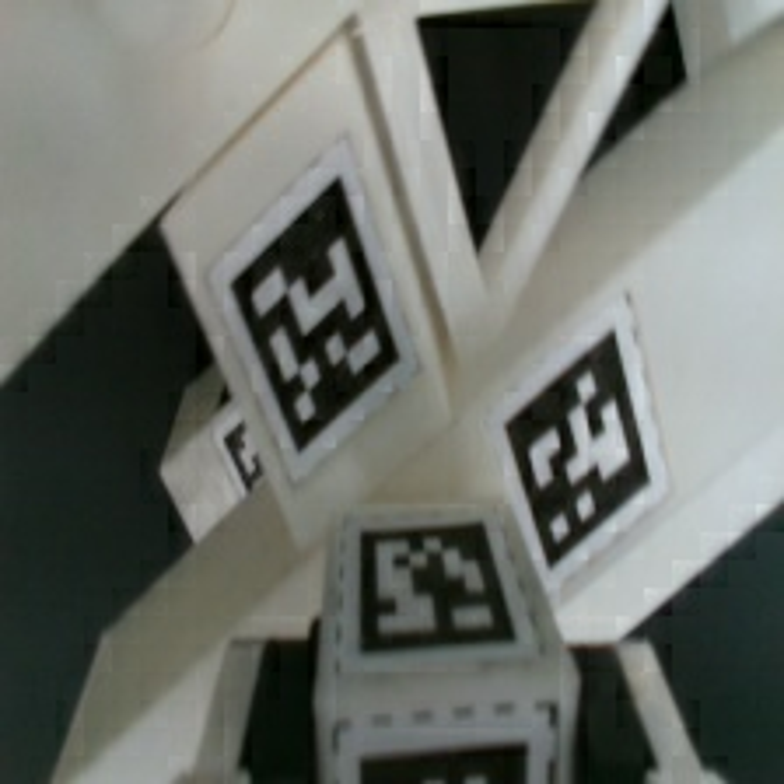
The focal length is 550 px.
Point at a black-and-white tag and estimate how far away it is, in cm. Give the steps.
Pixel: (309, 299)
Endpoints: (238, 341), (389, 284)
Apparent size = √((389 - 238)² + (341 - 284)²) = 161 px
Real size ≈ 2.6 cm
Distance = focal length · real size / apparent size = 550 · 2.6 / 161 = 8.9 cm
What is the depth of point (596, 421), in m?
0.102
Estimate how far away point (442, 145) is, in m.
0.096
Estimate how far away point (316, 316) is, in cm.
9.5
